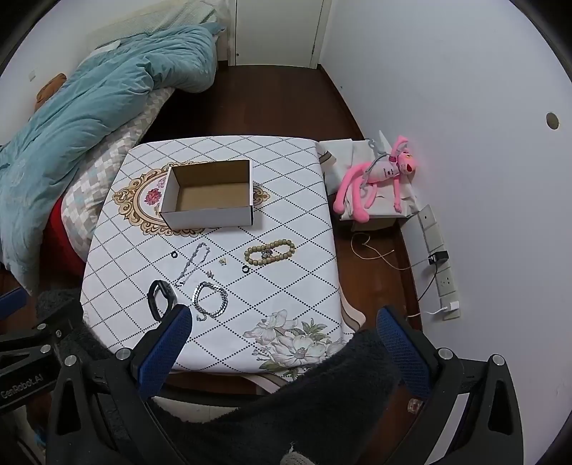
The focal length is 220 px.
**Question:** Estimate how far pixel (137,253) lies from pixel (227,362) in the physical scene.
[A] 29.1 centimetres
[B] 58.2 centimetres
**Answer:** A

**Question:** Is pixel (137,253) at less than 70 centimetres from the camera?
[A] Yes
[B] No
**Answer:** A

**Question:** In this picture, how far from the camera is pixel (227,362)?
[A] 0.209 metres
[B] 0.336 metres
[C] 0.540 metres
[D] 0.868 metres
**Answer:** B

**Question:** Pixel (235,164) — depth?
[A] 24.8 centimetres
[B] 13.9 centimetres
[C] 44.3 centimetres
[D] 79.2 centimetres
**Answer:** C

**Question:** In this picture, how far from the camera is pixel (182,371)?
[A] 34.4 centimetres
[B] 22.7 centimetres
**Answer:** A

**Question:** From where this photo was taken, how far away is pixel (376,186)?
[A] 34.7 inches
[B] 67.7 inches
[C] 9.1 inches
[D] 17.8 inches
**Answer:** A

